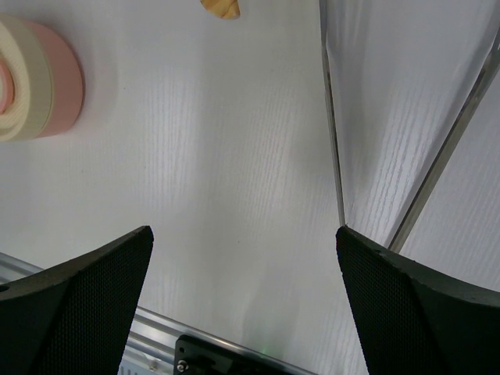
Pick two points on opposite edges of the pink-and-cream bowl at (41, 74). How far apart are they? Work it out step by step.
Real span ≈ 10.3 cm
Opposite edges: (41, 25), (41, 136)
Apparent span = 136 - 25 = 111 px
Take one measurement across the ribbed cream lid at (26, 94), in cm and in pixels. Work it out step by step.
Real span ≈ 9.8 cm
Opposite edges: (26, 26), (26, 138)
Apparent span = 138 - 26 = 112 px
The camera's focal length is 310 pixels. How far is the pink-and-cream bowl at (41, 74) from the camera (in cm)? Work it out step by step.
Distance from the camera = focal length · real span / apparent span = 310 · 10.3 / 111 = 28.8 cm
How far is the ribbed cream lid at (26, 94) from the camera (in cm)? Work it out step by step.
Distance from the camera = focal length · real span / apparent span = 310 · 9.8 / 112 = 27.1 cm
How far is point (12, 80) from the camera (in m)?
0.269
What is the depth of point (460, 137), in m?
0.222
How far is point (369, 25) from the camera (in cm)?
22.3
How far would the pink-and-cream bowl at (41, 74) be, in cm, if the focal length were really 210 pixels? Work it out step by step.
Distance from the camera = focal length · real span / apparent span = 210 · 10.3 / 111 = 19.5 cm
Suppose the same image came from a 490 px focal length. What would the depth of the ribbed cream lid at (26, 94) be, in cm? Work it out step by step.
Distance from the camera = focal length · real span / apparent span = 490 · 9.8 / 112 = 42.9 cm
